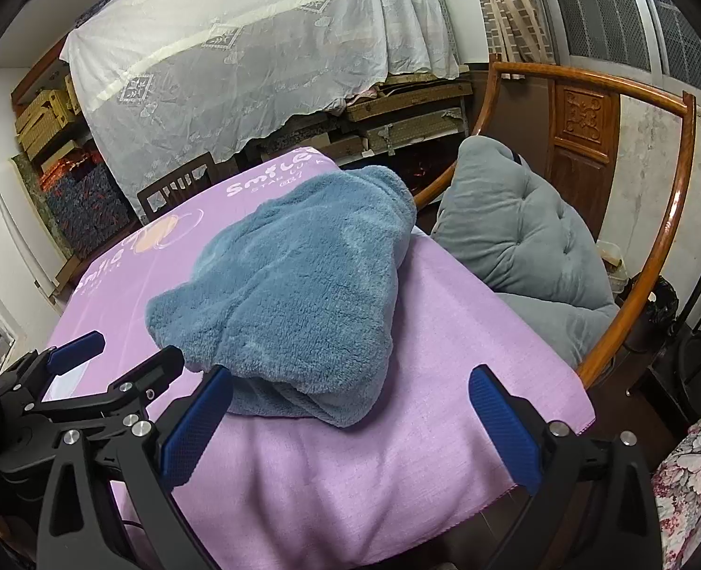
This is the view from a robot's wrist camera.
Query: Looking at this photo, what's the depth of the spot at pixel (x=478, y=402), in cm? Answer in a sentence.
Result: The spot at pixel (x=478, y=402) is at a depth of 10.2 centimeters.
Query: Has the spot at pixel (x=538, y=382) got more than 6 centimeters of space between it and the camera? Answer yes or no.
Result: yes
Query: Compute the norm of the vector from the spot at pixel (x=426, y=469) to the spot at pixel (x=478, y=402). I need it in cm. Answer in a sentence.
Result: The spot at pixel (x=426, y=469) and the spot at pixel (x=478, y=402) sit about 7.9 centimeters from each other.
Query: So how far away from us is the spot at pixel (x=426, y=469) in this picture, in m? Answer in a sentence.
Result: The spot at pixel (x=426, y=469) is at a depth of 0.146 meters.
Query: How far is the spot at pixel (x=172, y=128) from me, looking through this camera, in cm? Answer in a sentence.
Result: Looking through the camera, the spot at pixel (x=172, y=128) is about 95.4 centimeters away.
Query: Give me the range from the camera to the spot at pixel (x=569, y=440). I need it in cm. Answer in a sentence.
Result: Along the camera's viewing axis, the spot at pixel (x=569, y=440) is 5.5 centimeters out.
